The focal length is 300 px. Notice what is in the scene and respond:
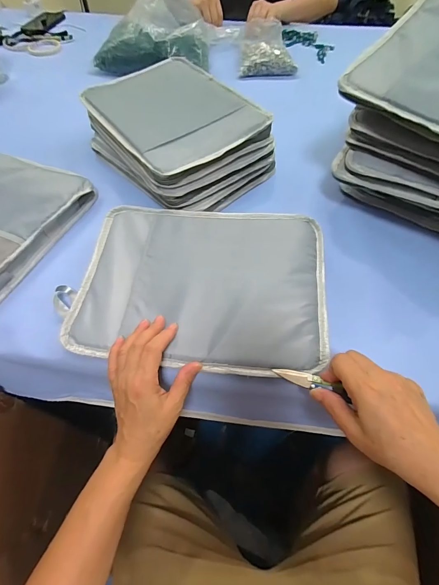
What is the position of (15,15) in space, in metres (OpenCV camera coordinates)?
(-0.640, -0.870, 0.933)

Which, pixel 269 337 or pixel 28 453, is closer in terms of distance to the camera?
pixel 269 337

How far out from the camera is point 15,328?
384 mm

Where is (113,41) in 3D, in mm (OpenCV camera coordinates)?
(-264, -626, 743)

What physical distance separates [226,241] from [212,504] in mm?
449

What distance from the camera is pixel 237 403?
407mm

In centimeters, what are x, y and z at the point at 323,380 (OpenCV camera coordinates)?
(11.0, 9.3, 31.4)

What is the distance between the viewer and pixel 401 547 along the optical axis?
415 millimetres

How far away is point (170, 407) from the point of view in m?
0.319

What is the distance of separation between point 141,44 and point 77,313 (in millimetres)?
710

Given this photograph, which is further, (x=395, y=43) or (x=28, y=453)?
(x=28, y=453)

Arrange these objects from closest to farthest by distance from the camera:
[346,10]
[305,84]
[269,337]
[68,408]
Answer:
1. [269,337]
2. [68,408]
3. [305,84]
4. [346,10]

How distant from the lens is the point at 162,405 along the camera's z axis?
0.316 metres

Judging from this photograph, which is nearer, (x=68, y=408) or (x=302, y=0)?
(x=68, y=408)

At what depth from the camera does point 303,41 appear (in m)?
0.912

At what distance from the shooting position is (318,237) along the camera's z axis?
41.1cm

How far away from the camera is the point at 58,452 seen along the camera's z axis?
0.576 meters

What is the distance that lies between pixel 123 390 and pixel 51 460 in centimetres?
38.5

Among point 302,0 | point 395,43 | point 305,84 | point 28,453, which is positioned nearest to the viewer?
point 395,43

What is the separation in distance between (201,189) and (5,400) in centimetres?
42.9

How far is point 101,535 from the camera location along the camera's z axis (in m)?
0.274

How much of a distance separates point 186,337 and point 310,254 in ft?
0.648

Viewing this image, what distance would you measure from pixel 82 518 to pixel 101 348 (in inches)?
6.40
